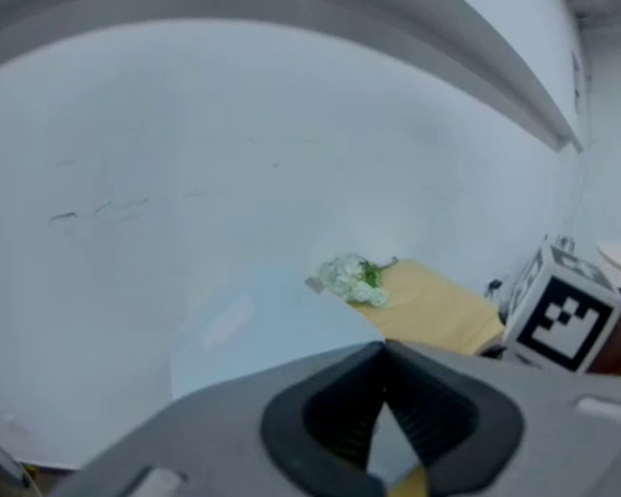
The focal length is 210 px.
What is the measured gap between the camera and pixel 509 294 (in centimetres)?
113.6

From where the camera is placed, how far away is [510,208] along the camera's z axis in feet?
2.60

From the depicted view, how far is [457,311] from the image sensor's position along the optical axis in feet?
1.23

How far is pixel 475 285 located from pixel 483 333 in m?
0.73

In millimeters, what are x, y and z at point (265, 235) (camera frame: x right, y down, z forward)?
(-95, -26, 464)

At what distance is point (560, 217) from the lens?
128.1 centimetres

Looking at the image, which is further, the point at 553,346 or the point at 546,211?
the point at 546,211

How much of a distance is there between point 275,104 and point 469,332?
57.7 centimetres

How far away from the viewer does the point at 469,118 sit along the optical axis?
0.53 meters

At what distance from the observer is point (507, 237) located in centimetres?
85.9

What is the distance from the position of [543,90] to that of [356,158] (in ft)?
3.17

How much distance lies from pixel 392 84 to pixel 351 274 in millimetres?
472

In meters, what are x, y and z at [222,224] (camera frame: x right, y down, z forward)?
(-0.173, -0.046, 0.429)

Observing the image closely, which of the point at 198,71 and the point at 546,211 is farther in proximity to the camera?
the point at 546,211

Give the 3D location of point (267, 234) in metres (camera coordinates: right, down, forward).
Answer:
(-0.092, -0.029, 0.464)

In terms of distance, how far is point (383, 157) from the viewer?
1.593 ft

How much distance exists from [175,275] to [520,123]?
4.779 feet

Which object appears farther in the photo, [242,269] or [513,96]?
[513,96]

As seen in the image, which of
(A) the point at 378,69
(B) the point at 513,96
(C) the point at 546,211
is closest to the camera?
(A) the point at 378,69

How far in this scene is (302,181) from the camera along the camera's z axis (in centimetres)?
44.9

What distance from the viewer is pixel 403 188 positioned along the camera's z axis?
535 mm

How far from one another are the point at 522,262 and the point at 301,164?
5.513ft

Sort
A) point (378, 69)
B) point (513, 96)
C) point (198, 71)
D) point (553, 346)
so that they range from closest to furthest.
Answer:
point (553, 346) < point (198, 71) < point (378, 69) < point (513, 96)
